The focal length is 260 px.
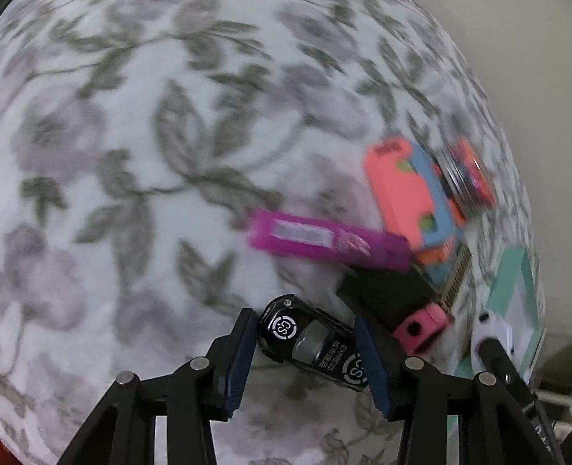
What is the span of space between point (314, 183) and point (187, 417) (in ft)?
0.411

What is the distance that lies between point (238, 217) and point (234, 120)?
0.052m

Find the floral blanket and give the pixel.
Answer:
(138, 171)

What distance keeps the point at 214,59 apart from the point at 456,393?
0.193 meters

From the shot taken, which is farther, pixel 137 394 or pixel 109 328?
pixel 109 328

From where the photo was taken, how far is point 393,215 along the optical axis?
0.132 meters

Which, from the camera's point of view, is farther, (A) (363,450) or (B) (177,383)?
(A) (363,450)

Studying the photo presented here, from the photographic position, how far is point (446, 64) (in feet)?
0.741

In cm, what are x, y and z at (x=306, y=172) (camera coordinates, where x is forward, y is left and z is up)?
(14.0, -1.1, 3.3)

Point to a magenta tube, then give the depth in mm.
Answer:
(326,240), 118 mm

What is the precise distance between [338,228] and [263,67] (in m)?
0.108

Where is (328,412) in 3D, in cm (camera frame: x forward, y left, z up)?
(13.5, -2.6, -11.5)

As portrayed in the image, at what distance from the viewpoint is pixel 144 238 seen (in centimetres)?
10.7

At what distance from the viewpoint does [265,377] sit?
123 millimetres

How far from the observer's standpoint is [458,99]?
0.207 meters

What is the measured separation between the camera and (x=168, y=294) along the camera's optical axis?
10.9cm

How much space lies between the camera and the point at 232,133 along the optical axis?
126mm

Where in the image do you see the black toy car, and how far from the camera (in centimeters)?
(314, 349), 10.8 centimeters

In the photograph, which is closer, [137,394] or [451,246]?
[137,394]

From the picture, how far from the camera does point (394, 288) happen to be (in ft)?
0.417
